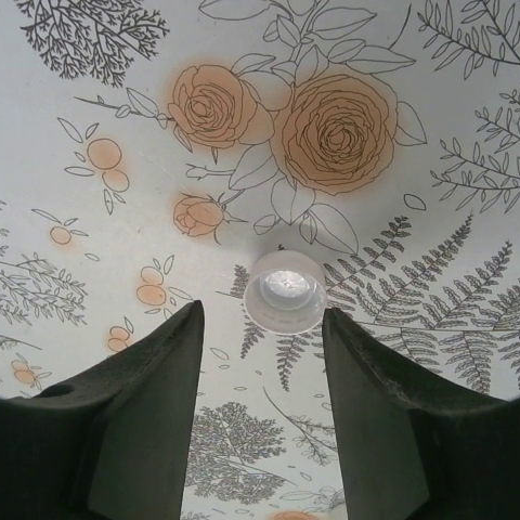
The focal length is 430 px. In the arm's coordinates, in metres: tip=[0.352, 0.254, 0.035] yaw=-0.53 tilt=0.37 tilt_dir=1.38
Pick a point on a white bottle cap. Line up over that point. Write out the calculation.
White bottle cap: pixel (285, 298)
Spot straight below the gripper: (267, 290)
Error right in the image ≈ 0.006 m
Error up in the image ≈ -0.002 m
Image right, in the arm's axes = (cos(yaw), sin(yaw)) = (cos(-0.53), sin(-0.53)) = (0.863, -0.506)
Image up, in the arm's axes = (-sin(yaw), cos(yaw)) = (0.506, 0.863)
Move = error right × image right + error up × image up = 0.006 × (0.863, -0.506) + (-0.002) × (0.506, 0.863) = (0.004, -0.005) m
Goal = tip + move = (0.352, 0.254) + (0.004, -0.005) = (0.356, 0.249) m
Distance to move = √(0.004² + (-0.005)²) = 0.006 m
Already lined up (within 0.02 m)? 0.006 < 0.02, so yes
